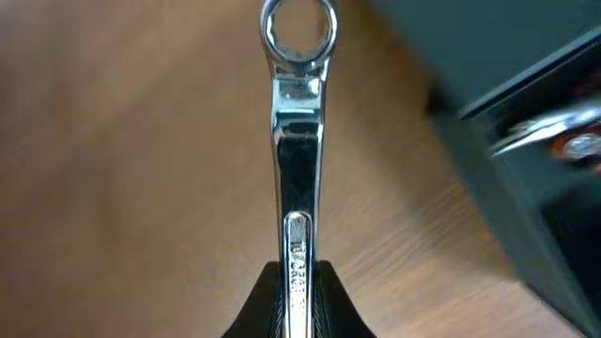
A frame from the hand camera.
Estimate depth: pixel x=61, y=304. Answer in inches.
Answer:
about 12.9 inches
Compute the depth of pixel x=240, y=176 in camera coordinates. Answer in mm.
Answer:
about 282 millimetres
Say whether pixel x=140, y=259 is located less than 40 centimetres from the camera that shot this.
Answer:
yes
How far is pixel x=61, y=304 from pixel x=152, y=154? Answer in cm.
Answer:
about 20.4 centimetres
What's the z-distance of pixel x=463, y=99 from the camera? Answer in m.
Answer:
about 0.177 metres
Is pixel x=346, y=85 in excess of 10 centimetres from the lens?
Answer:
yes
